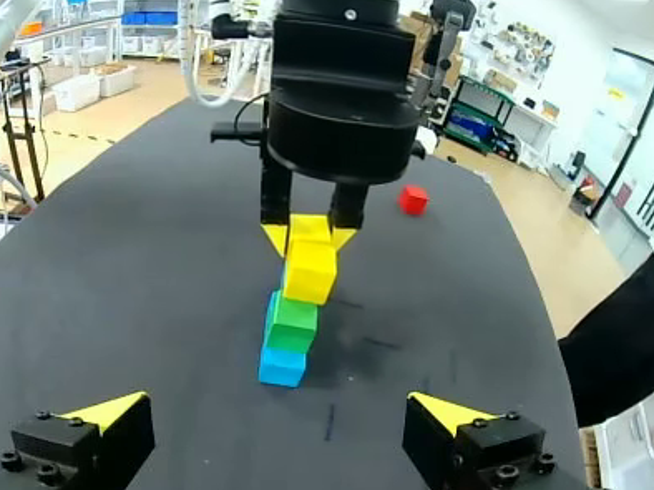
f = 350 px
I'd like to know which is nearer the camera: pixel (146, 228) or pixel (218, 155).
pixel (146, 228)
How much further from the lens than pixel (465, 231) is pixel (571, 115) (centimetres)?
274.7
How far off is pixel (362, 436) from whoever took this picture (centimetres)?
23.3
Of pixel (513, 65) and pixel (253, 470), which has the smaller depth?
pixel (253, 470)
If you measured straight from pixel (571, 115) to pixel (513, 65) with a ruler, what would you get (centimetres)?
93.3
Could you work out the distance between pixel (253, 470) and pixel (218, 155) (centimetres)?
43.4
